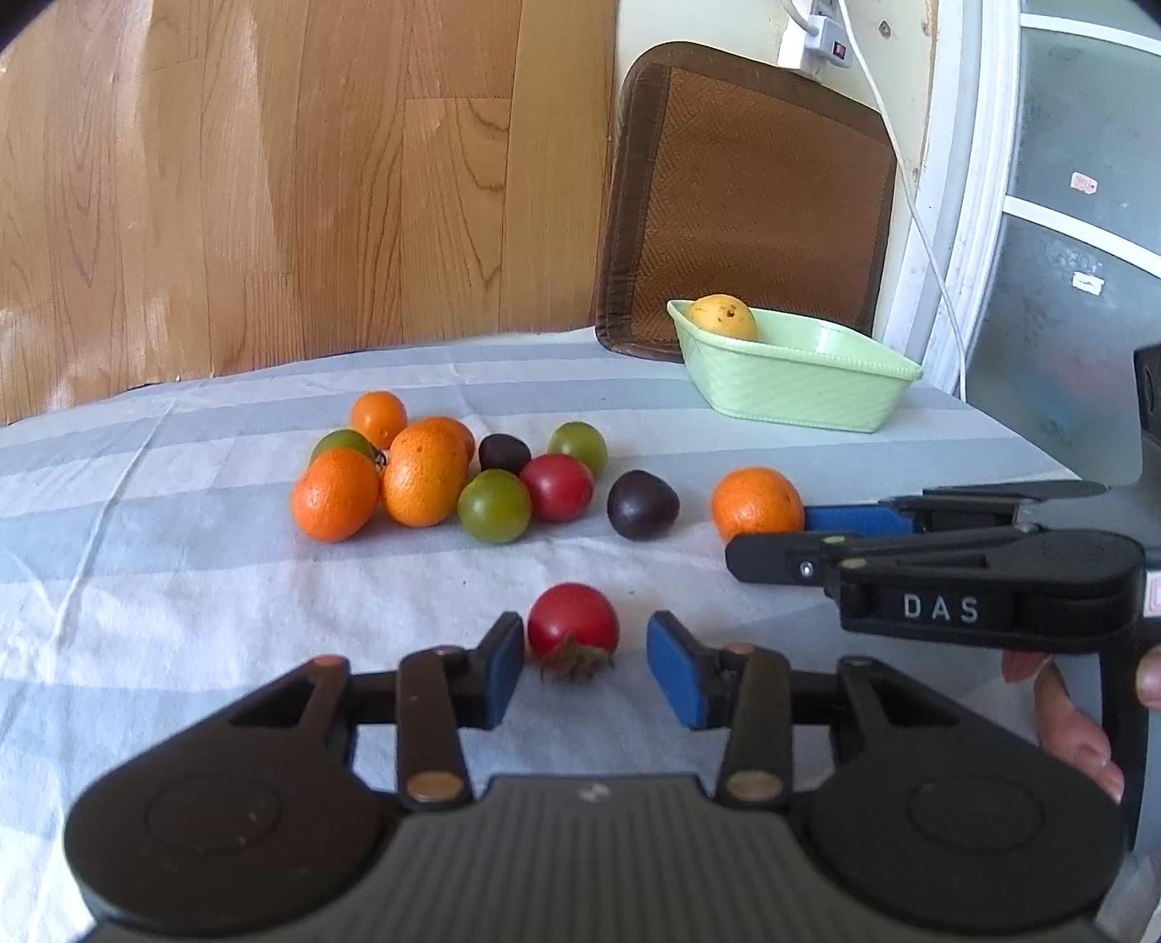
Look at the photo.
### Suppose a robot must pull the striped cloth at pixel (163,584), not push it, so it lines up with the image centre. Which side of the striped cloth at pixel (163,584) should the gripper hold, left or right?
Right

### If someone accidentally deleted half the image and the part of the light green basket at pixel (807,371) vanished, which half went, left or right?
Right

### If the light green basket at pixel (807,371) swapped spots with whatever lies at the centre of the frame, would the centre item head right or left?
Right

